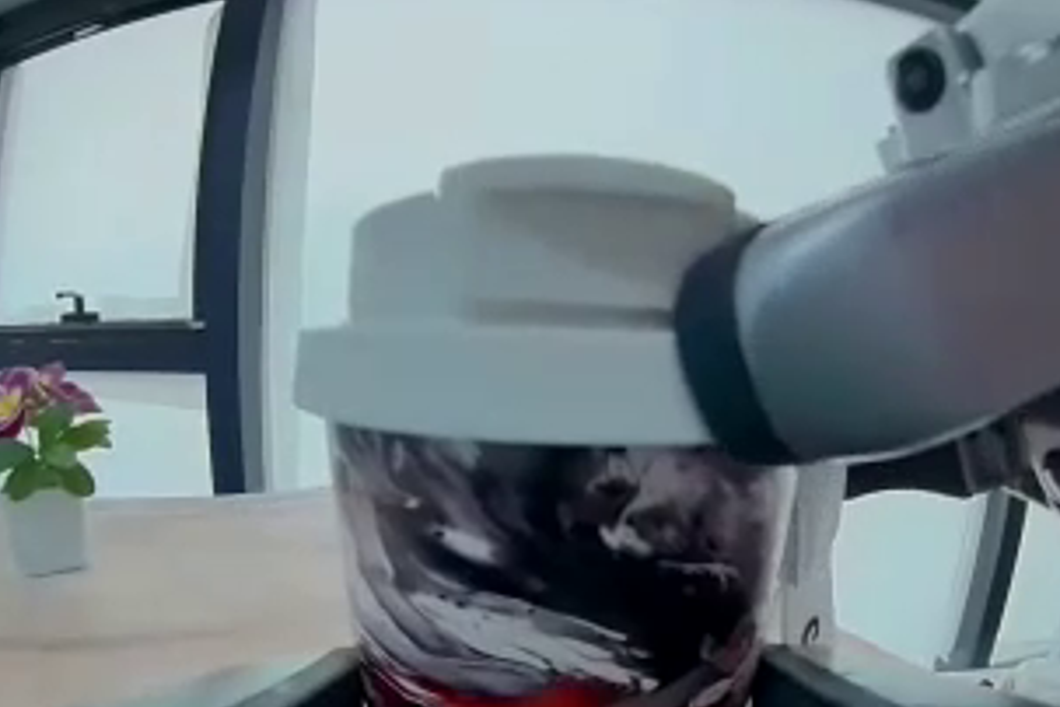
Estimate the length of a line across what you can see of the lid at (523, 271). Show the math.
True size: about 3.6 cm
Edge pixels: (510, 438), (532, 159)
Apparent size = sqrt((532 - 510)^2 + (438 - 159)^2) = 280 px
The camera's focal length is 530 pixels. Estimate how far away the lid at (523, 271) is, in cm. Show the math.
Depth = focal length * true size / apparent size = 530 * 3.6 / 280 = 6.8 cm
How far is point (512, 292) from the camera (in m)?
0.066
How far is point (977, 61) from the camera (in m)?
0.095
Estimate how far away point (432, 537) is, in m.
0.073
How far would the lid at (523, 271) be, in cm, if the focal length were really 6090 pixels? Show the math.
Depth = focal length * true size / apparent size = 6090 * 3.6 / 280 = 78.3 cm
